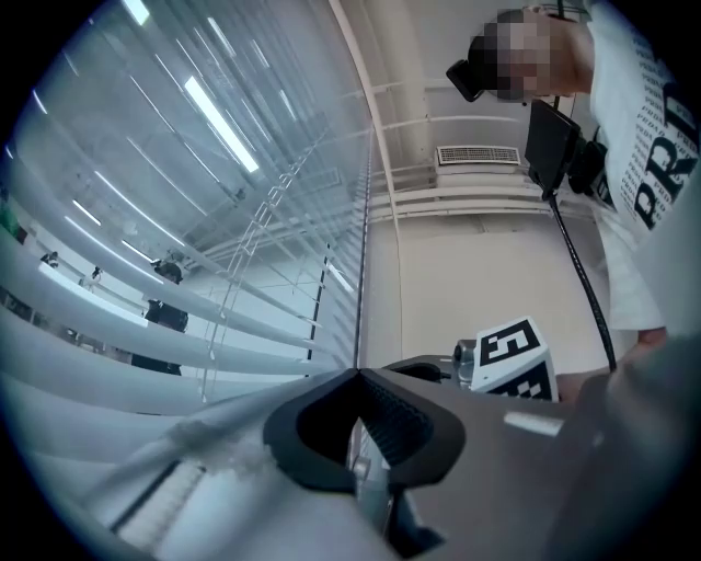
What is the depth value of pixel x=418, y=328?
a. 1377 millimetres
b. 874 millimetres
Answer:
a
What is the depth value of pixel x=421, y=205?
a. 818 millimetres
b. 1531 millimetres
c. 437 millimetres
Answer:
b
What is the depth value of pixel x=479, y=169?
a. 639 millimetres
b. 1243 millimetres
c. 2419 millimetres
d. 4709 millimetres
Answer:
b
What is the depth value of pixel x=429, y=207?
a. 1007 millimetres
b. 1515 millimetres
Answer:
b
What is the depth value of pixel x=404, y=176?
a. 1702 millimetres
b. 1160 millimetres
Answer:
a
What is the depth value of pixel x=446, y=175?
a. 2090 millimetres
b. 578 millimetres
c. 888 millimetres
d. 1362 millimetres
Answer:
d
